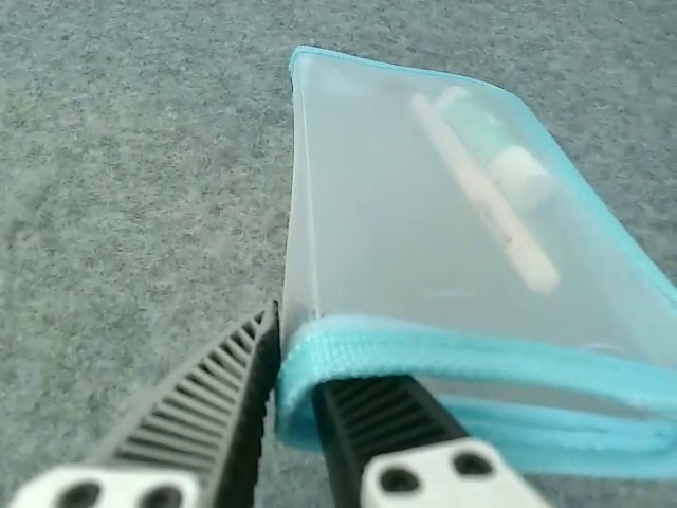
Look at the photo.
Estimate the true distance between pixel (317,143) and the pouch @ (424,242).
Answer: About 7.1 cm
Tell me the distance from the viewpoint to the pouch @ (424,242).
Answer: About 20.2 cm
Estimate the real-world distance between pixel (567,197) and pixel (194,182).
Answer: About 17.4 cm
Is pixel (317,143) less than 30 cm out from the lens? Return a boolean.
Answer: True
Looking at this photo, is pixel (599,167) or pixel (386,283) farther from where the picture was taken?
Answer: Pixel (599,167)
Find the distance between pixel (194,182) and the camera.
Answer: About 22.5 cm
